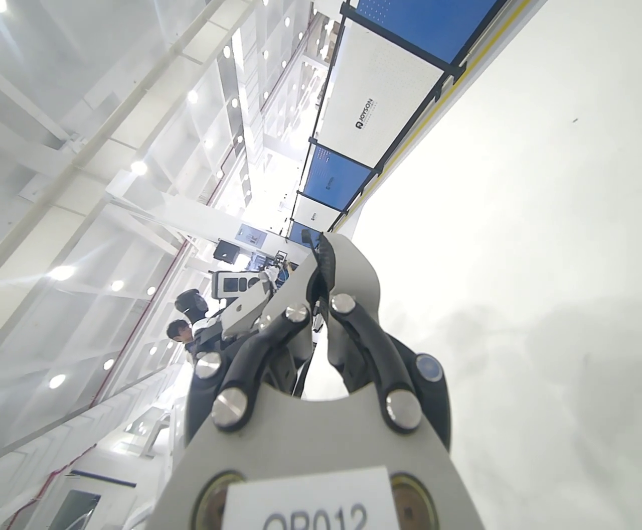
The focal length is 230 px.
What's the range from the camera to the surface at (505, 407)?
14.7 centimeters
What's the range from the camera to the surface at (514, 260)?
17.9 centimeters
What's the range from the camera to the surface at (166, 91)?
320.8 centimeters
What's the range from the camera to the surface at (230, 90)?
432.5 centimeters
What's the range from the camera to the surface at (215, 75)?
388.6 centimeters
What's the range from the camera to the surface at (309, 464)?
5.2 centimeters
